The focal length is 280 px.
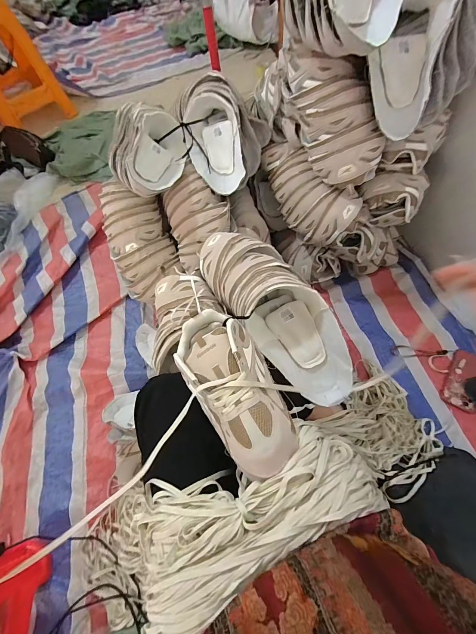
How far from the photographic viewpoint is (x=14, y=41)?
4.140 feet

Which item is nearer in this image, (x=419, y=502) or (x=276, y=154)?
(x=419, y=502)

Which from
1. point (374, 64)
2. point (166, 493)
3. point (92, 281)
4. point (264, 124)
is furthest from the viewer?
point (92, 281)

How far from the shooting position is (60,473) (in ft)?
2.347

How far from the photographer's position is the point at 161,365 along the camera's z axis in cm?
54.5

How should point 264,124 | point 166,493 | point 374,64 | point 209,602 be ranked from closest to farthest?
point 209,602, point 166,493, point 374,64, point 264,124

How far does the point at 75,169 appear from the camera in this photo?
1216 millimetres

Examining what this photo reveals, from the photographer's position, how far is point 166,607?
337 millimetres

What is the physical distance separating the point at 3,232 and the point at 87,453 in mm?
894

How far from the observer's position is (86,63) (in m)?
1.734

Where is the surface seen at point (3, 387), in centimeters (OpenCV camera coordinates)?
(-67.5, 20.2, 81.4)

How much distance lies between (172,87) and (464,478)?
2.116 meters

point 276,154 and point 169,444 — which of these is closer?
point 169,444

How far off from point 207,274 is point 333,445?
389 mm

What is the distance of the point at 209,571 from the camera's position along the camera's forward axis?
0.333 m

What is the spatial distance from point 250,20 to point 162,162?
153.3cm

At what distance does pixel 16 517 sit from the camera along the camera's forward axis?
26.77 inches

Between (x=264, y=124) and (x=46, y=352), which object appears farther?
(x=46, y=352)

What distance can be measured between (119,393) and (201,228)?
0.513 meters

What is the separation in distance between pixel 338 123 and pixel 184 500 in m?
0.742

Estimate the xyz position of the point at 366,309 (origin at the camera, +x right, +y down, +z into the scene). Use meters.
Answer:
(0.388, -0.022, 0.858)

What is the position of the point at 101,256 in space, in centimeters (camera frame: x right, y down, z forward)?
(-50.9, -22.7, 105.4)

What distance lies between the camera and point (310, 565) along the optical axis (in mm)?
284
